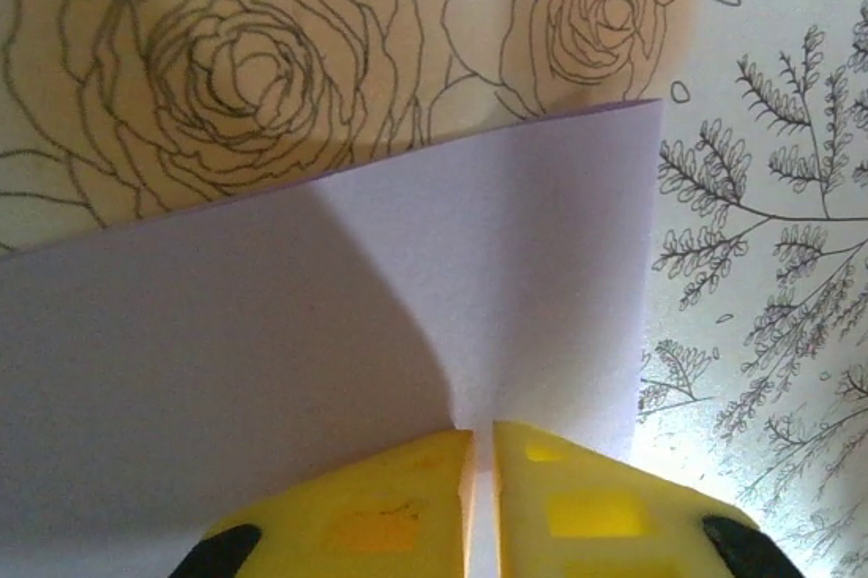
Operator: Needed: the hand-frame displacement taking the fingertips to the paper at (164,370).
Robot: 3.4 cm to the left; 3.1 cm up; 1.8 cm back
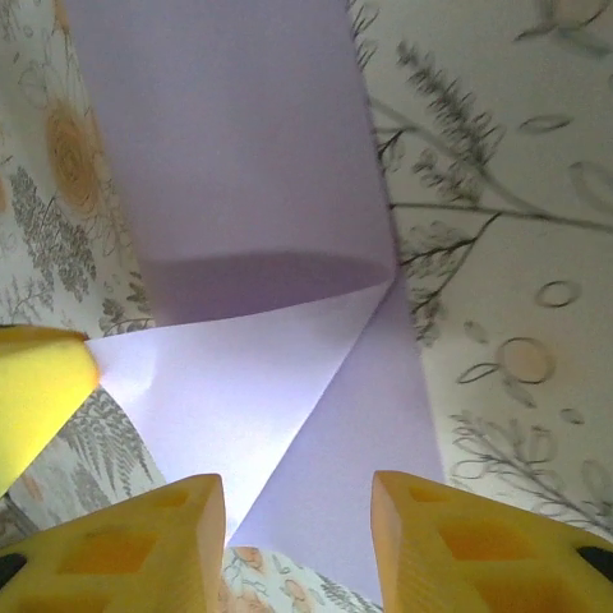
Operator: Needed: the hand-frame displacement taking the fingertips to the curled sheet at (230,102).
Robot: 1.5 cm to the left; 6.6 cm up; 5.8 cm forward
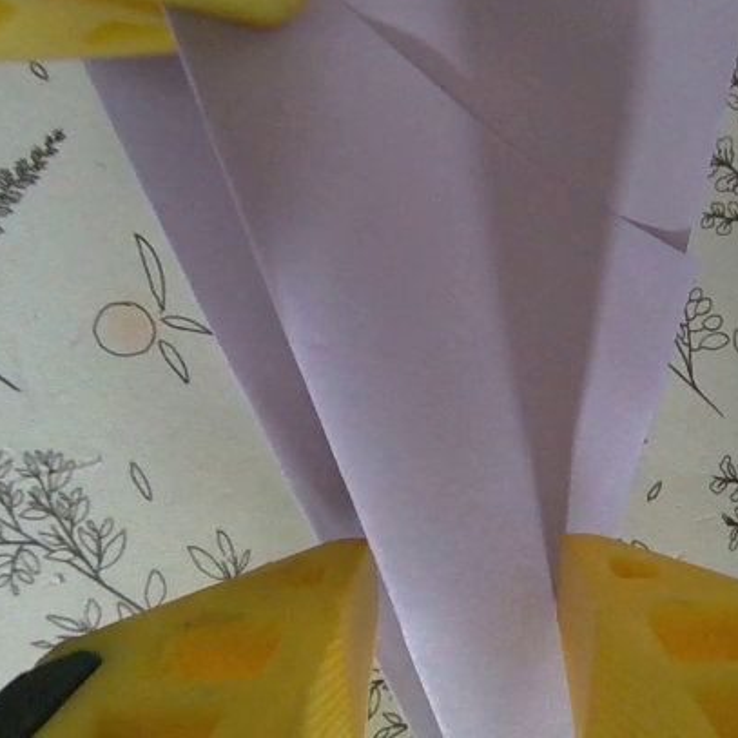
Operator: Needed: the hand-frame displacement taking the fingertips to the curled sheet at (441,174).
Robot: 0.4 cm to the left; 4.7 cm up; 2.5 cm forward
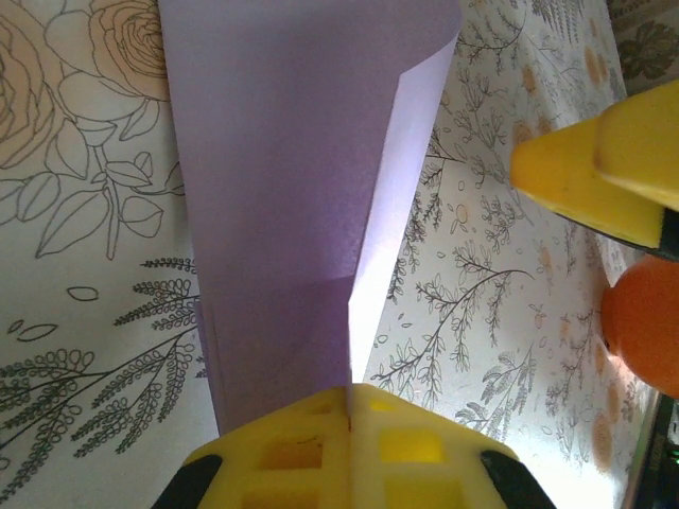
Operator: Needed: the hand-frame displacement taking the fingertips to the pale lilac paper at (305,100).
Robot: 1.2 cm to the left; 6.1 cm up; 4.9 cm forward
